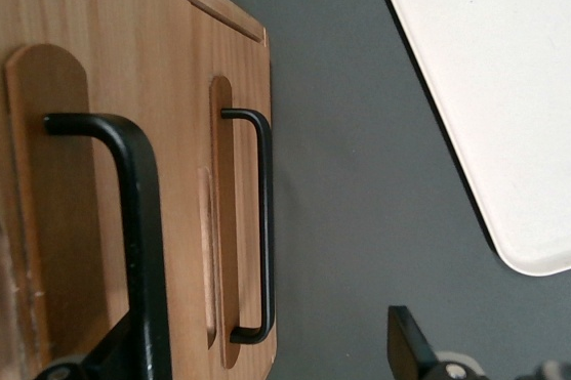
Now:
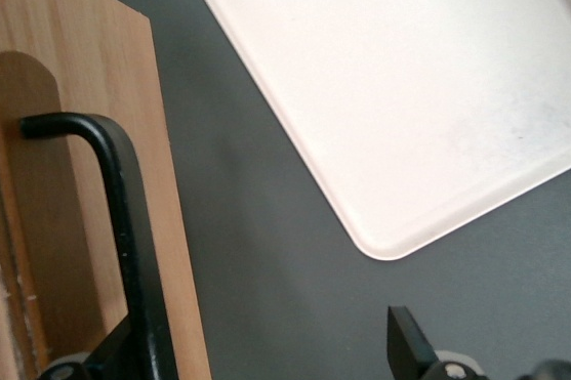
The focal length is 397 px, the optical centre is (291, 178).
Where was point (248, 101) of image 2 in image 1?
[403, 87]
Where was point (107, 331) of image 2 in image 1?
moved
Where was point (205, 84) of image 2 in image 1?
[358, 62]
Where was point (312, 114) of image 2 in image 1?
[473, 109]
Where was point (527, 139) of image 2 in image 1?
out of view
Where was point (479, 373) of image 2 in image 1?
on the gripper
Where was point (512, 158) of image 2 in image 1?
out of view
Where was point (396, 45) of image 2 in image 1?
out of view
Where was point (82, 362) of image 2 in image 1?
on the gripper
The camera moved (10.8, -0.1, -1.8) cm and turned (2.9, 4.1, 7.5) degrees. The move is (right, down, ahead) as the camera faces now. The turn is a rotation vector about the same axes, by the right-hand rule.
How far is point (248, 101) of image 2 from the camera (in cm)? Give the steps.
In image 1: (403, 87)
Lens distortion: small
Corrected for the turn = (403, 87) rotated by (-2.9, -4.1, -7.5) degrees = (361, 98)
Parallax in x = 361 − 248 = 113 px
Pixels from centre = 361 − 291 = 70 px
Depth = (focal length × move right − pixels from centre × move ahead) ÷ parallax = (397 × 10.8 − 70 × (-1.8)) ÷ 113 = (4287.6 − (-126)) ÷ 113 = 4413.6 ÷ 113 = 39.1 cm
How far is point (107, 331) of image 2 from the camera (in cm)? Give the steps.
In image 1: it moved, so can't triangulate
Depth by eye ≈ 16.2 cm
